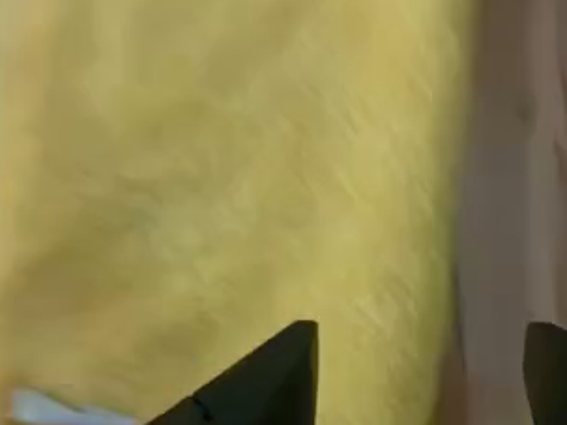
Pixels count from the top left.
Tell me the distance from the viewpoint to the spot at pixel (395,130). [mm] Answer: Roughly 166 mm.
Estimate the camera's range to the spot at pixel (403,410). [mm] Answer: About 153 mm from the camera.
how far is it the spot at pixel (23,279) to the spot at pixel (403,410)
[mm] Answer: ~111 mm
